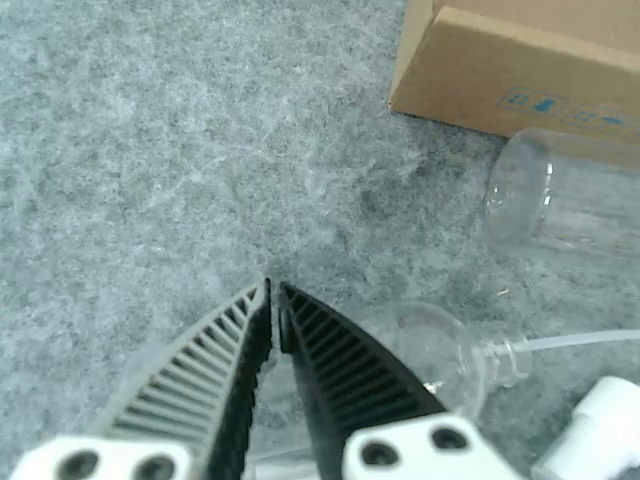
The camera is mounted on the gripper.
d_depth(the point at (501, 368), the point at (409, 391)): 5 centimeters.
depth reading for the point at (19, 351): 15 centimeters.
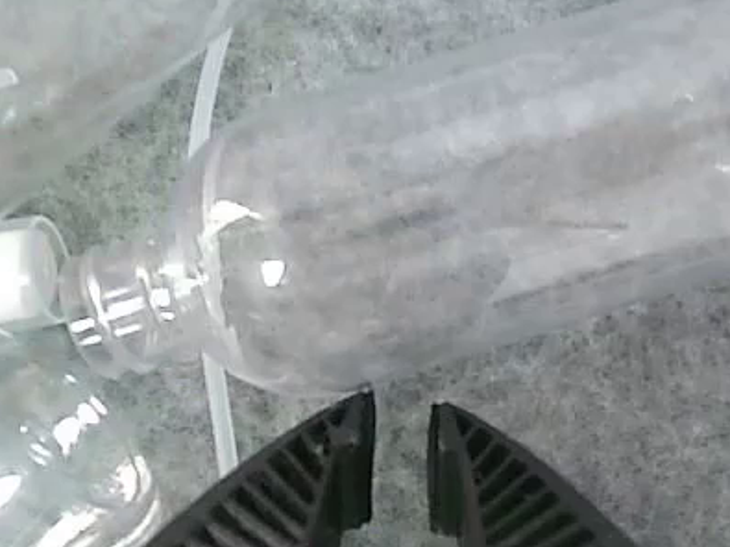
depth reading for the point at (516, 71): 14 centimeters.
